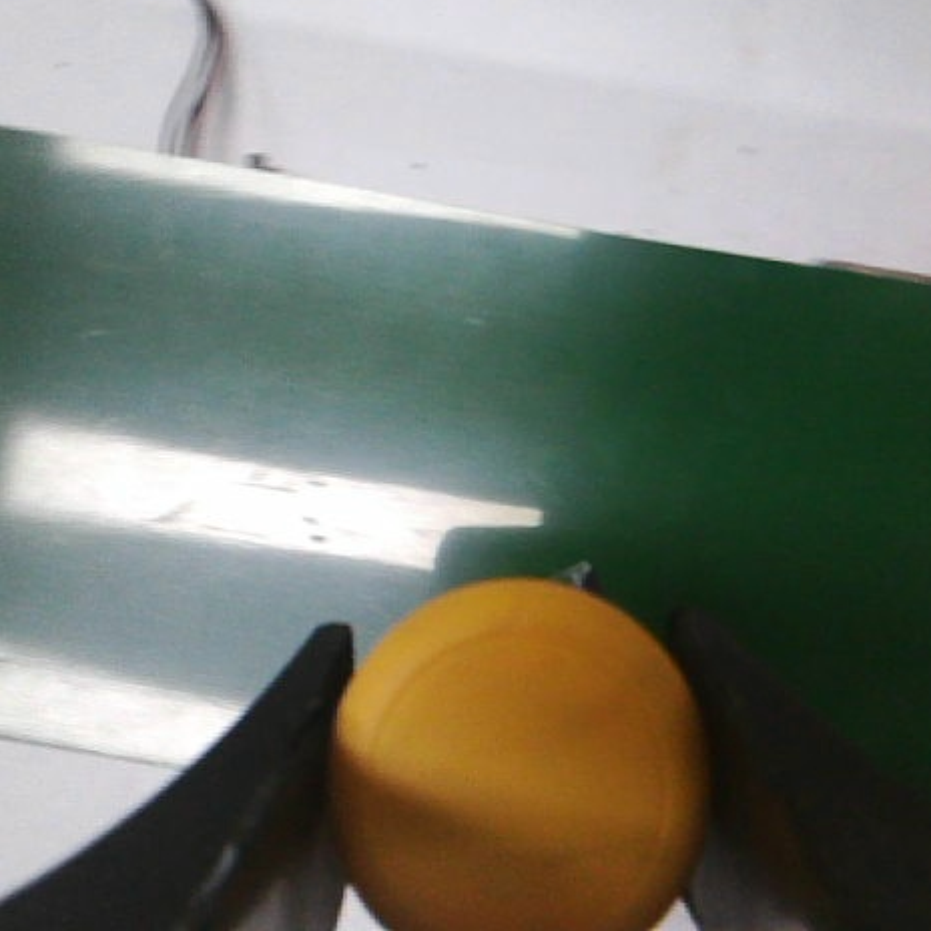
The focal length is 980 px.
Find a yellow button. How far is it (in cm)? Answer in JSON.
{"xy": [522, 765], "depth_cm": 8.6}
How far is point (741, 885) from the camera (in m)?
0.09
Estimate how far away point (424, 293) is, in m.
0.25
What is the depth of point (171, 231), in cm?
25.2
